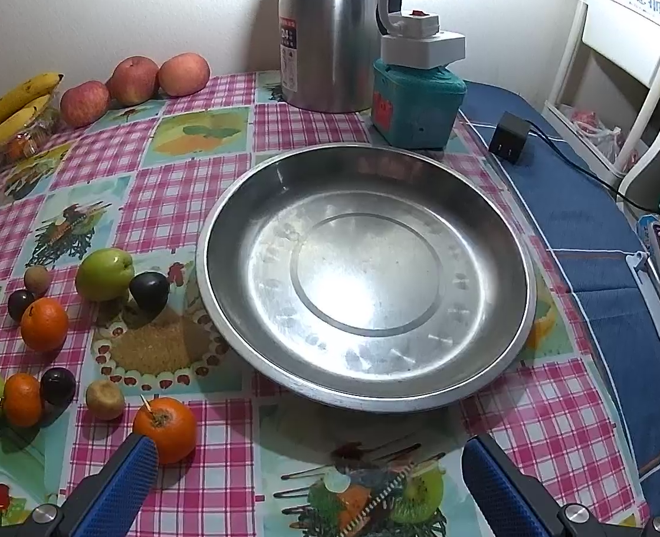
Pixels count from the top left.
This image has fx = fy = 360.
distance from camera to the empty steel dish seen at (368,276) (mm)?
257
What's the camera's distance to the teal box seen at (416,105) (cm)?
31.9
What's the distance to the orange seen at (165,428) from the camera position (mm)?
153
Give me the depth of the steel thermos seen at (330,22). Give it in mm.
330
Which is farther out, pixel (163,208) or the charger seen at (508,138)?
charger seen at (508,138)
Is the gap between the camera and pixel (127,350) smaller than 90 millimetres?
No.
